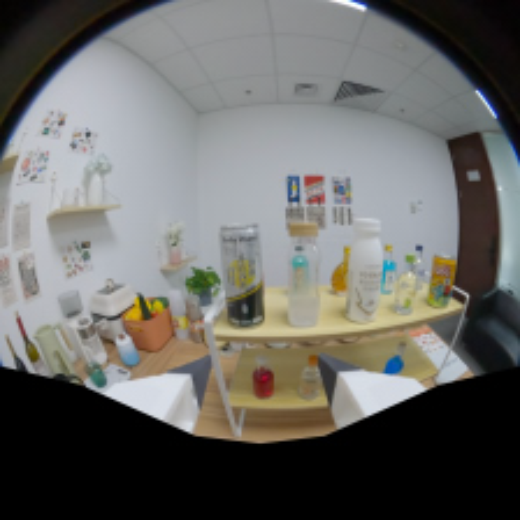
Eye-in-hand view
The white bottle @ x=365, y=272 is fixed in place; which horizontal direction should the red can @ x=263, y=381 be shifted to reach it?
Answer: Right
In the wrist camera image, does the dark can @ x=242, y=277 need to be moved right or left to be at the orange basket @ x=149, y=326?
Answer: Left
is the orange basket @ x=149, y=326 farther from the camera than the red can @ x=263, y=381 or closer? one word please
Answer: Farther
